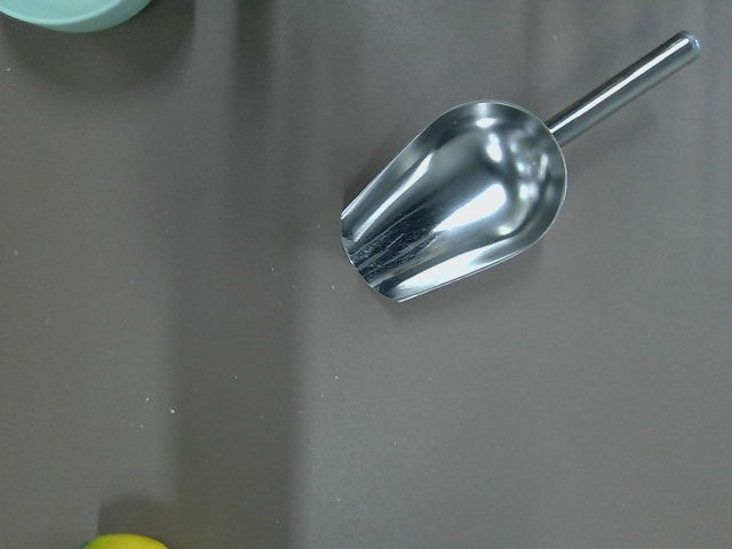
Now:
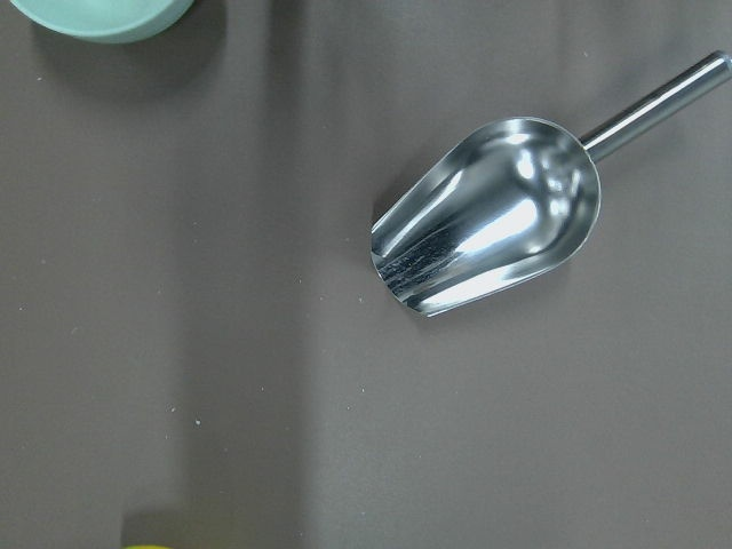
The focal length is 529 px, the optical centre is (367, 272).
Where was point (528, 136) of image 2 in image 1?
[496, 120]
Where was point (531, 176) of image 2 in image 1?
[500, 160]
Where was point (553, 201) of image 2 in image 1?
[522, 185]
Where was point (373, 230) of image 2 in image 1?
[343, 215]
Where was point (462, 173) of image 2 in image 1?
[432, 156]
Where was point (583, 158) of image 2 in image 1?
[550, 141]
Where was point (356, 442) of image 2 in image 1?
[331, 429]
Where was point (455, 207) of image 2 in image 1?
[426, 191]
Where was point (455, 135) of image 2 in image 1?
[425, 120]
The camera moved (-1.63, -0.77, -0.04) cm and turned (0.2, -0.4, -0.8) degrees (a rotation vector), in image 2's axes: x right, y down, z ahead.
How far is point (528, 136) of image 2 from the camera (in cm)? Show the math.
In image 1: (496, 120)
Lens distortion: small
Corrected for the turn = (496, 120) rotated by (-0.2, 0.4, 0.8) degrees = (502, 124)
Parallax in x = 502 - 528 = -26 px
Pixels from centre = 502 - 367 = 135 px
Depth = (focal length × move right - pixels from centre × move ahead) / parallax = (529 × (-1.63) - 135 × (-0.04)) / (-26) = (-862.27 - (-5.4)) / (-26) = -856.87 / (-26) = 33.0 cm
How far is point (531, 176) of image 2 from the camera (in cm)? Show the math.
In image 1: (500, 160)
Lens distortion: small
Corrected for the turn = (500, 160) rotated by (-0.2, 0.4, 0.8) degrees = (505, 164)
Parallax in x = 505 - 531 = -26 px
Pixels from centre = 505 - 367 = 138 px
Depth = (focal length × move right - pixels from centre × move ahead) / parallax = (529 × (-1.63) - 138 × (-0.04)) / (-26) = (-862.27 - (-5.52)) / (-26) = -856.75 / (-26) = 33.0 cm
